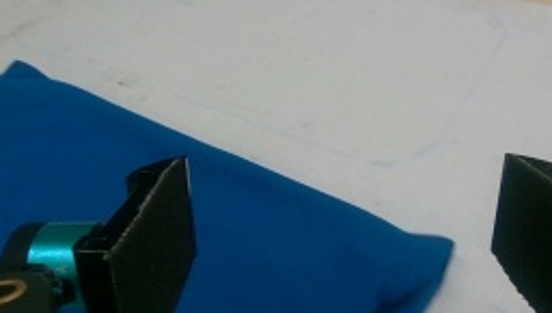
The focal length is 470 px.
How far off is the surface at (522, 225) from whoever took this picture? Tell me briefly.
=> Depth: 9.1 centimetres.
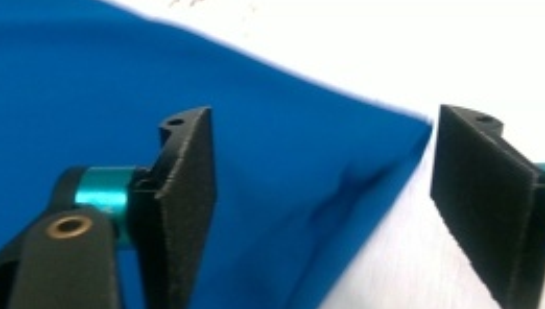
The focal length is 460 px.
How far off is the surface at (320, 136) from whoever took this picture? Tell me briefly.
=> Depth: 18.3 centimetres.
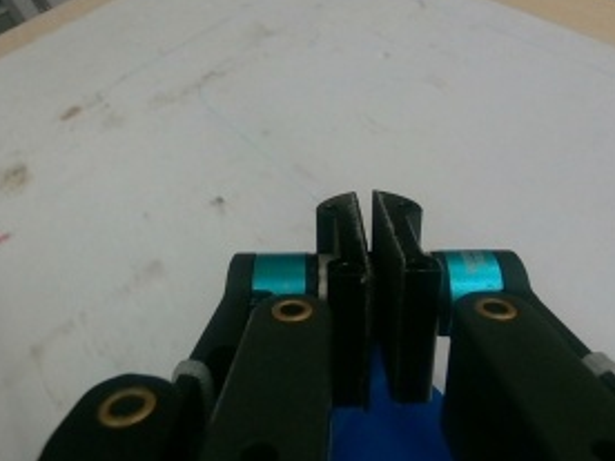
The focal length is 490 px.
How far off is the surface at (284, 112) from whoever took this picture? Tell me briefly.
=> Depth: 31.4 centimetres.
